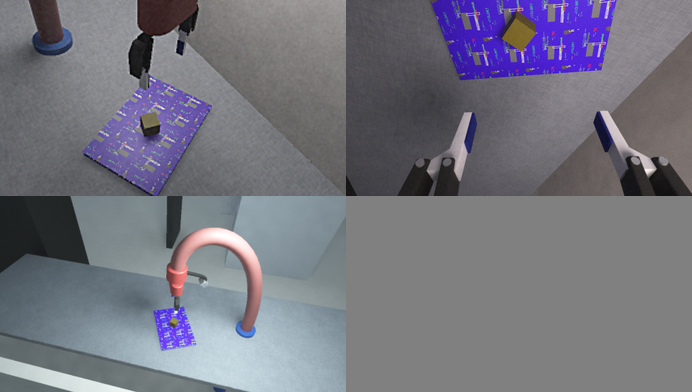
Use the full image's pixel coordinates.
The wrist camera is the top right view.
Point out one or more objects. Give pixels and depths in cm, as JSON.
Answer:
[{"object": "book", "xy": [549, 52], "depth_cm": 27.8}, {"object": "block", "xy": [519, 31], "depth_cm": 22.8}]

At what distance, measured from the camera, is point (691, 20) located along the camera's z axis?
254mm

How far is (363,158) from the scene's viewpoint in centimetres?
50.5

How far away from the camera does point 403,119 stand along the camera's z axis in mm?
399

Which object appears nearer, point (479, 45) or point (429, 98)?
point (479, 45)

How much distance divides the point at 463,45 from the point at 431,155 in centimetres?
34.0

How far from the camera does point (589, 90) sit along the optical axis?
1.105 ft

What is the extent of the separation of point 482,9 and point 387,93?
24.9cm

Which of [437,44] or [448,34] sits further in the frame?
[437,44]

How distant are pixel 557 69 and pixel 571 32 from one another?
0.059 m

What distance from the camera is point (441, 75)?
32.2 cm

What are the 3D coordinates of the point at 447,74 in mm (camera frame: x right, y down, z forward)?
(-121, -39, 321)

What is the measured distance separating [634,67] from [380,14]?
382mm

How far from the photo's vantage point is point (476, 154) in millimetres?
481

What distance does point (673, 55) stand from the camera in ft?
1.958

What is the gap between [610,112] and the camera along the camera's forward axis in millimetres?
371

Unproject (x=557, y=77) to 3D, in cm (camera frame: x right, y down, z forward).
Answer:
(6.5, -3.5, 32.0)
